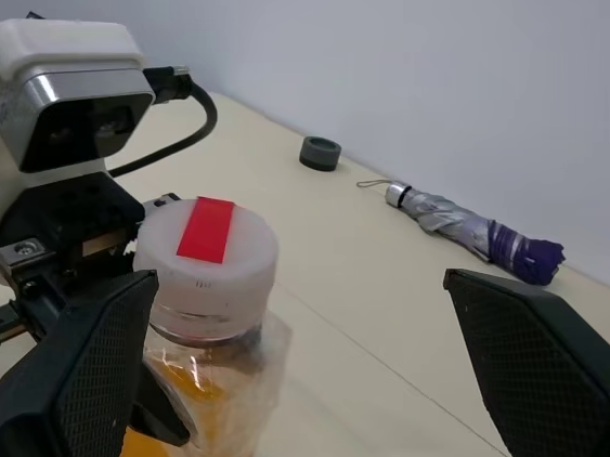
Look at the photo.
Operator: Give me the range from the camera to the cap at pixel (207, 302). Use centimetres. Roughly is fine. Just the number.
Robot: 12
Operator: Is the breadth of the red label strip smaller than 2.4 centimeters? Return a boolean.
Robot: true
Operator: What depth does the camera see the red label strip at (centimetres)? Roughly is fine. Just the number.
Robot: 12
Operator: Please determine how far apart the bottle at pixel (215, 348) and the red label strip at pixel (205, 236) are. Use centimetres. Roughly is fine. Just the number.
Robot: 3
